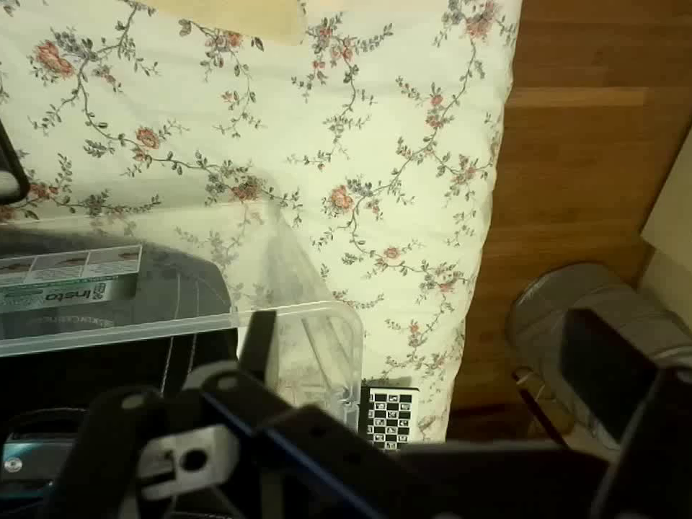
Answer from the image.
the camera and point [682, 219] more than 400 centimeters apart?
no
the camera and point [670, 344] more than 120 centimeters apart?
yes
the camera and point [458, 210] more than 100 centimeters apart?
no
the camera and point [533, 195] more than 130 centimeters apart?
yes
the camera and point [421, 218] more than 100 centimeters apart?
no
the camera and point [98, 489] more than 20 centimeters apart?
no
